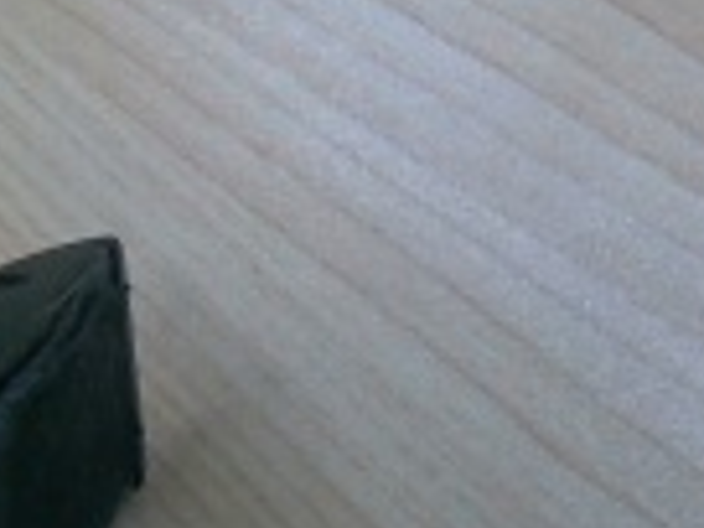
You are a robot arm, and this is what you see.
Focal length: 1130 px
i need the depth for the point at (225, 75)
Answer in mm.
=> 124 mm
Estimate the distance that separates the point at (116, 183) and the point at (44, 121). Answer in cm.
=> 1.2 cm
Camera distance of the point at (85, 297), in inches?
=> 3.3 in
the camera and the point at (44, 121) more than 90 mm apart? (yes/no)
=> yes
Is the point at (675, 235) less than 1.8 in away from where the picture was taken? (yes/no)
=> no
